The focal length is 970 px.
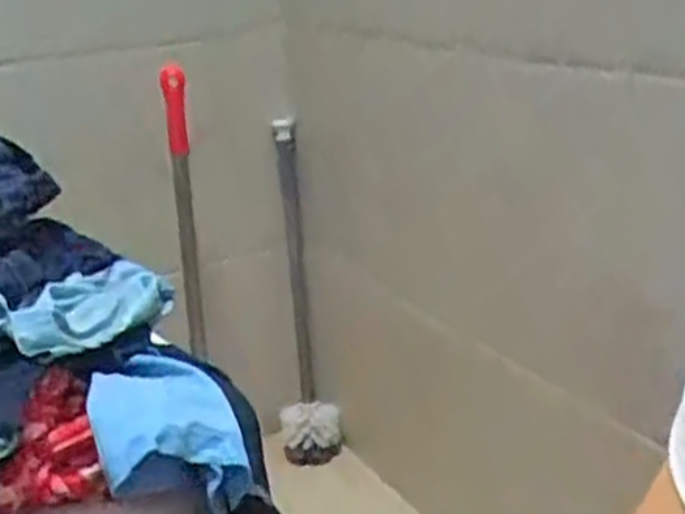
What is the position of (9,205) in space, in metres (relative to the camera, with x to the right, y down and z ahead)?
(-0.201, -0.031, 0.588)

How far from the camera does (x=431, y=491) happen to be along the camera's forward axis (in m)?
1.40

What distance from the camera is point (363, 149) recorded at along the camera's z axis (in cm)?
126.5

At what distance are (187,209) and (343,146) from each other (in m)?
0.23

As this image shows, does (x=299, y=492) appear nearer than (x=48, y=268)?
No

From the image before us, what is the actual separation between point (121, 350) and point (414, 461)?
33.31 inches

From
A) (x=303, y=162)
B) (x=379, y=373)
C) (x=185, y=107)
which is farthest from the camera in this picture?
(x=379, y=373)

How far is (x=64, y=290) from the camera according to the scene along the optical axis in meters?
0.60

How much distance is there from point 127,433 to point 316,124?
0.71 meters

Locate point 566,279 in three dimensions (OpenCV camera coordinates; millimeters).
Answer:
(206, 21, 884)

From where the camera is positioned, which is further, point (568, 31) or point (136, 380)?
point (568, 31)

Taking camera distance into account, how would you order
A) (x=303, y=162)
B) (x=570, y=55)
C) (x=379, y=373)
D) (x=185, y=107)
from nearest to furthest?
(x=570, y=55) → (x=185, y=107) → (x=303, y=162) → (x=379, y=373)

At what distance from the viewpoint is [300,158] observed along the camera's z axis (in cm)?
121.3

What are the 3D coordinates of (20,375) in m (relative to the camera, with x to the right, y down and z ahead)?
(-0.177, 0.065, 0.535)

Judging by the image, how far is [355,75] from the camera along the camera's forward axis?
3.966 feet

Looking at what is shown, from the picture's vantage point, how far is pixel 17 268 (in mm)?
572

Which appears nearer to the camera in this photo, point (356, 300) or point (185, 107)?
point (185, 107)

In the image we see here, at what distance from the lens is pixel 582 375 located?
0.94 metres

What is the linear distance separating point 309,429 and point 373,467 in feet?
0.40

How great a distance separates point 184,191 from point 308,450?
0.42m

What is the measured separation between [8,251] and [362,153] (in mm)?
734

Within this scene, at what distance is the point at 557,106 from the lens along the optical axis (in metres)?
0.81

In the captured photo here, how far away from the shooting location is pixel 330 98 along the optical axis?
1.19 m
